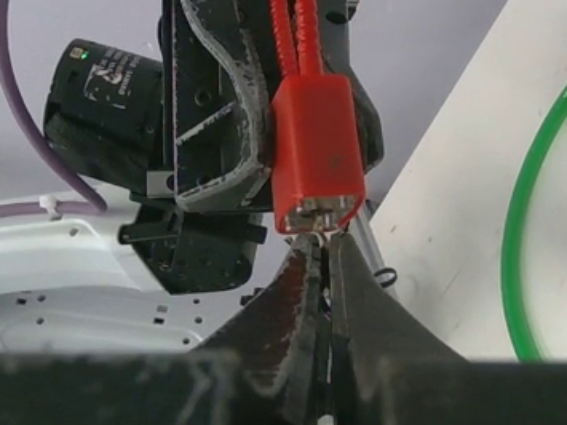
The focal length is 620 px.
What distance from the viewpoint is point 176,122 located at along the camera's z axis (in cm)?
22.1

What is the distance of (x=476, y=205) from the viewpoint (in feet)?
1.740

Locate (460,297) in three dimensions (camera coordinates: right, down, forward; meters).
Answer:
(0.145, 0.069, 0.501)

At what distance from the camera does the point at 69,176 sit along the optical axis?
340 mm

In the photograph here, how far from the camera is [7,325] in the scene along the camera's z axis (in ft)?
1.545

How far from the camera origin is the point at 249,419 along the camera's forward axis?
40 millimetres

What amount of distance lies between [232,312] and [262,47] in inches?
11.42

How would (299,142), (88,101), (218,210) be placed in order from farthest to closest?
(88,101), (218,210), (299,142)

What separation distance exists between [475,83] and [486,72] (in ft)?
0.057

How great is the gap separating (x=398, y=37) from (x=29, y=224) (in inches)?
18.81

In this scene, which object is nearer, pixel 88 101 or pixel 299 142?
pixel 299 142

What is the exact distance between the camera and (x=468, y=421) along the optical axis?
0.106 ft

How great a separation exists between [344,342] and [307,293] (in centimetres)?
2.2

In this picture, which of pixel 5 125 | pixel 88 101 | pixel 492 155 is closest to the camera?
pixel 88 101

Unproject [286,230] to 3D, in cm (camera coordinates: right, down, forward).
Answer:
(0.1, 0.4, 15.2)

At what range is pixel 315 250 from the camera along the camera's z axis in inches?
5.10

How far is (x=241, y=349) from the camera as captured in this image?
8.1 centimetres

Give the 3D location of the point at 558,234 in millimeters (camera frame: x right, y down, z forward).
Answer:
(192, 15, 421)

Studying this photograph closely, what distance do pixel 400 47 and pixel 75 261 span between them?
0.476 meters

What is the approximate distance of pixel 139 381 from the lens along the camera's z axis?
0.035 m

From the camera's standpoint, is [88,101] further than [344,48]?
Yes

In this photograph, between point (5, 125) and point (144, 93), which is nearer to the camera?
point (144, 93)
